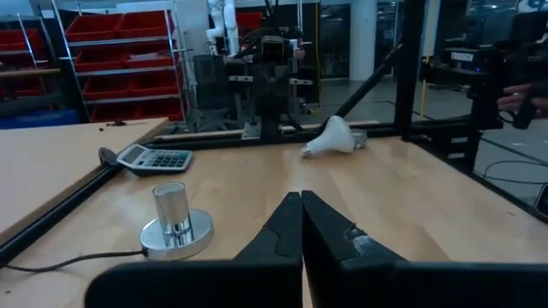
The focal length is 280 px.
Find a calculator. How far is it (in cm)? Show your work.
Position in the image: (149, 162)
Endpoints: (117, 157), (187, 166)
Size in the image = √((187 − 117)² + (166 − 157)²) = 71 px
Actual size ≈ 14.8 cm
Depth = focal length × actual size ÷ size in the image = 280 × 14.8 ÷ 71 = 58.4 cm
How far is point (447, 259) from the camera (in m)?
0.33
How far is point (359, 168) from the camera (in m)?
0.59
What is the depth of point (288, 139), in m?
0.76
